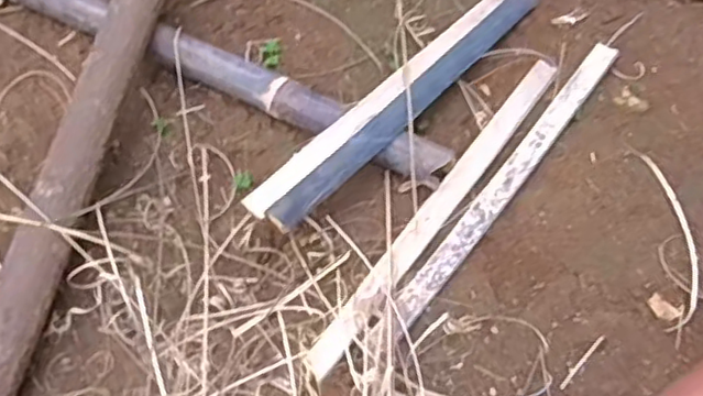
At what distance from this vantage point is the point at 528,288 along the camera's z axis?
0.72 metres

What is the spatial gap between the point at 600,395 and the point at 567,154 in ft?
0.85

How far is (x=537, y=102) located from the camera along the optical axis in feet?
2.65

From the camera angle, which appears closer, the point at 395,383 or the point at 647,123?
the point at 395,383

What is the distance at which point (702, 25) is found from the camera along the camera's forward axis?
32.82 inches

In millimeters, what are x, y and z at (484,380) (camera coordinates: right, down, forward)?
(127, 173, 674)

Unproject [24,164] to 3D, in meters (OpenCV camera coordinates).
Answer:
(-0.368, -0.038, 0.799)

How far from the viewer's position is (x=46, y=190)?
2.297 ft

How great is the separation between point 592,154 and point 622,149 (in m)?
0.03

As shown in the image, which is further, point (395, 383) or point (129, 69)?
point (129, 69)

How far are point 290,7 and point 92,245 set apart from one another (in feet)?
1.24

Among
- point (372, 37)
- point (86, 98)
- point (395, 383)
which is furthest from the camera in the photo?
point (372, 37)

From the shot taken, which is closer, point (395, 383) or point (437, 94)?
point (395, 383)

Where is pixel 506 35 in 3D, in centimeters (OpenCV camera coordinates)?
(18.7, -19.5, 84.7)

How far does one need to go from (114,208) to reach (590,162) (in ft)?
1.71

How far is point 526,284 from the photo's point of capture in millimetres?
719

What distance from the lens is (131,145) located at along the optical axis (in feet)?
2.65

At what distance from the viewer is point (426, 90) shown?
2.537ft

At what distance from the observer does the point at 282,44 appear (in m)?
0.85

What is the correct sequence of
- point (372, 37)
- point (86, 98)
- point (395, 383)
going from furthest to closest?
1. point (372, 37)
2. point (86, 98)
3. point (395, 383)

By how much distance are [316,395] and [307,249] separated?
153 mm

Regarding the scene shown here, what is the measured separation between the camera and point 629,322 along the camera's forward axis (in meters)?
0.69

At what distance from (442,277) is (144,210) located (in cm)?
32.6
